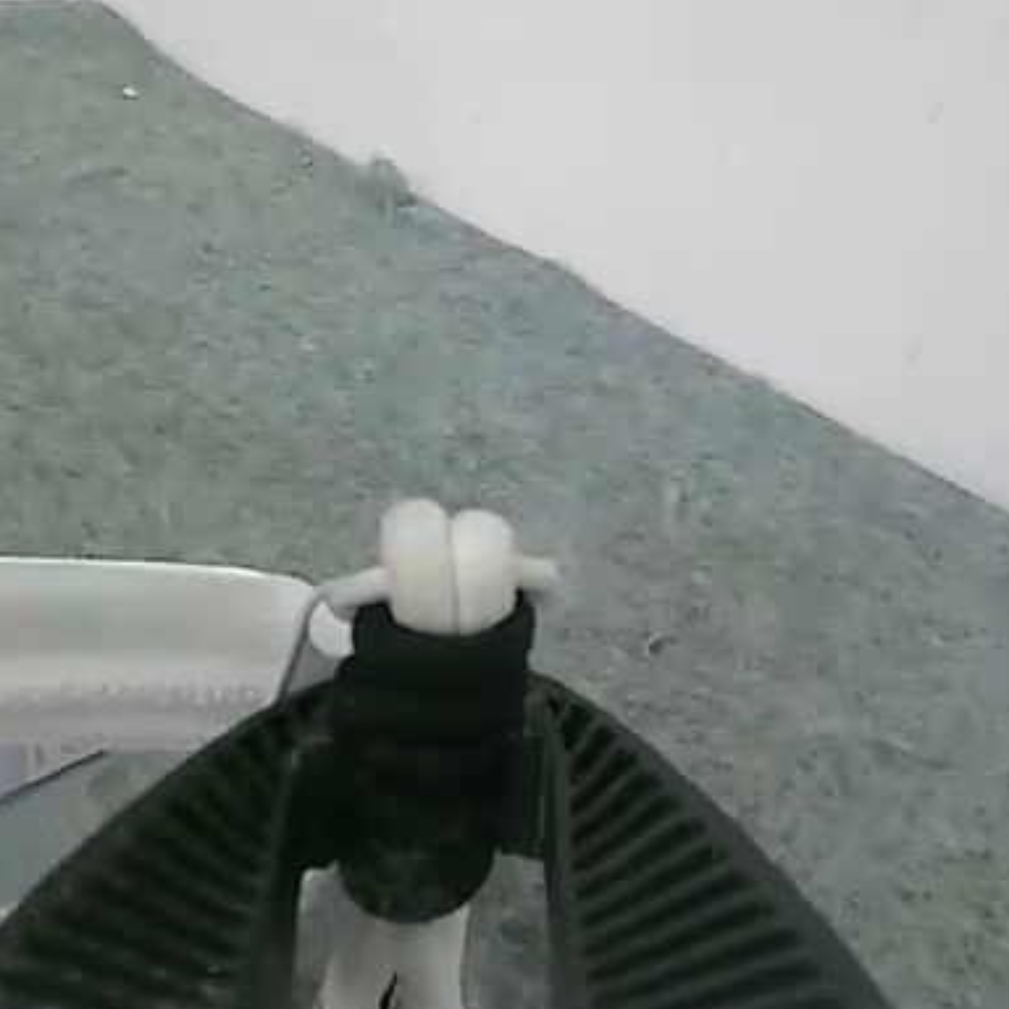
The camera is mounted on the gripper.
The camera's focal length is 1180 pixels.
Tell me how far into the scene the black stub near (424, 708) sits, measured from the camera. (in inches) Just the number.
4.5
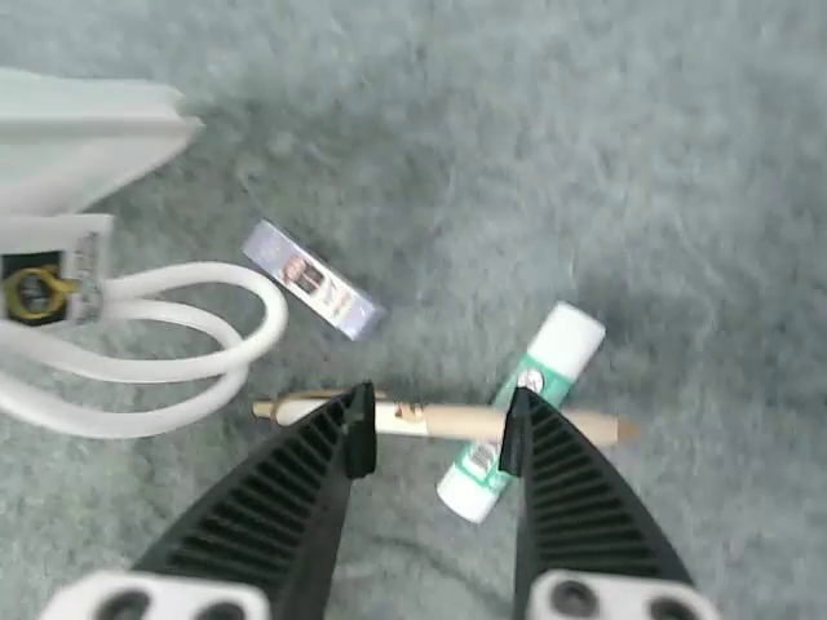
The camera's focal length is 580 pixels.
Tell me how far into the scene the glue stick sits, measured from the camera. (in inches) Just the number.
7.9
